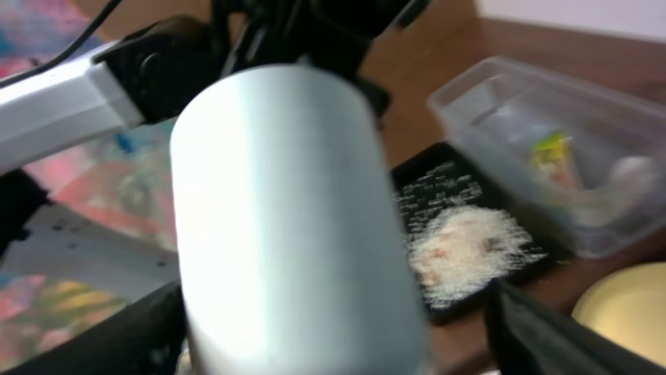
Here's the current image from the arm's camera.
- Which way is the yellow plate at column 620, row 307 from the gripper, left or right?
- right
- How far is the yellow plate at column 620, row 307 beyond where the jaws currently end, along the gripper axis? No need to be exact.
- 0.18 m
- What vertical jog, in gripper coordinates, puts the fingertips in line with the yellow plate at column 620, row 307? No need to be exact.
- down 0.17 m
